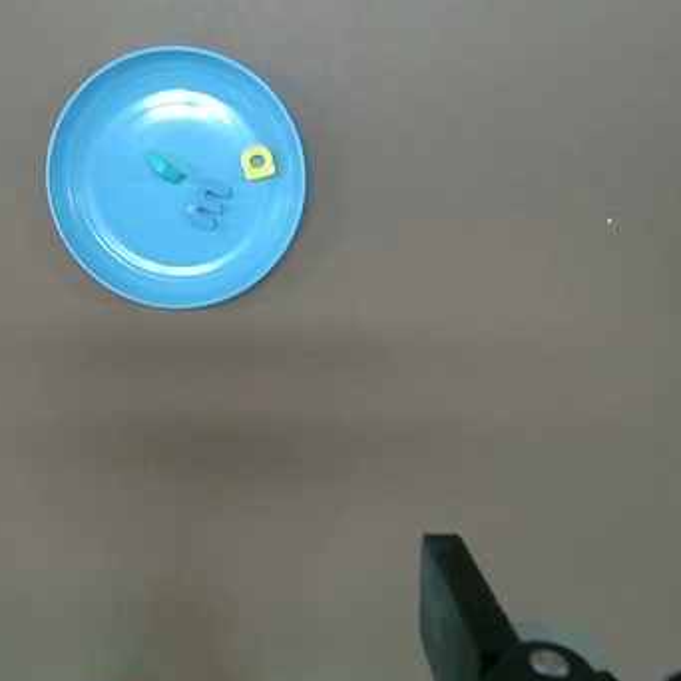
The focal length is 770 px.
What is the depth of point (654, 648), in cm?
64.4
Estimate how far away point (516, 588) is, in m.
0.642
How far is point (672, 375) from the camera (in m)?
0.613
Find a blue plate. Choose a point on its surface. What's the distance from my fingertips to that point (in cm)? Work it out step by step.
Where the fingertips would meet: at (196, 551), depth: about 16.4 cm
Blue plate: at (122, 222), depth: about 60.5 cm
Forward = object depth - fingertip depth = 60.5 - 16.4 = 44.1 cm
Right of the fingertips: about -8.6 cm
Down from the fingertips: about -9.2 cm
Distance = sqrt(forward^2 + right^2 + down^2) = sqrt(44.1^2 + (-8.6)^2 + (-9.2)^2) = 45.9 cm
